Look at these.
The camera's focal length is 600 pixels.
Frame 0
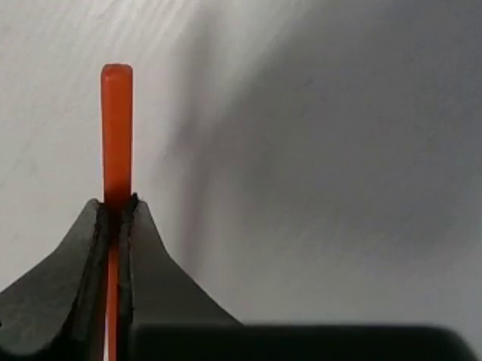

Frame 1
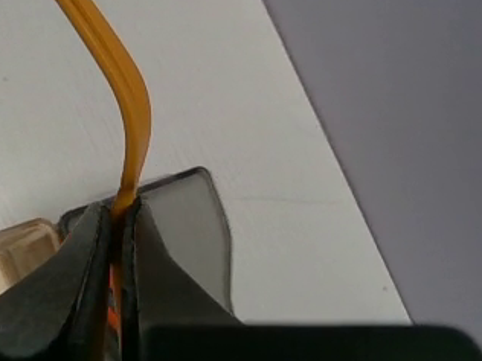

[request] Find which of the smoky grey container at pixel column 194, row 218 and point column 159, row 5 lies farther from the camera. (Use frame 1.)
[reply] point column 159, row 5
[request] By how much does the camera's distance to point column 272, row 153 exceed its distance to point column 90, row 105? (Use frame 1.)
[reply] about 2.6 inches
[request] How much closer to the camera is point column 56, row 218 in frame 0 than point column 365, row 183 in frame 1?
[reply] 8.9 inches
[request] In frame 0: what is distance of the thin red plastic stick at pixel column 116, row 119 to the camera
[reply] about 4.9 inches
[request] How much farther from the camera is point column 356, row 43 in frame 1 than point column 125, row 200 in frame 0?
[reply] 9.8 inches
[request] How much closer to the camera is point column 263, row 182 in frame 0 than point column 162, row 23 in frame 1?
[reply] 7.4 inches
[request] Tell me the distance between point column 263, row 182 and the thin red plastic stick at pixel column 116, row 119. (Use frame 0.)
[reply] about 2.6 inches
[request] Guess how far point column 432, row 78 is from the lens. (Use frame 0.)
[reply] about 6.3 inches
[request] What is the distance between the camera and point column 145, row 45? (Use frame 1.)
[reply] about 14.1 inches
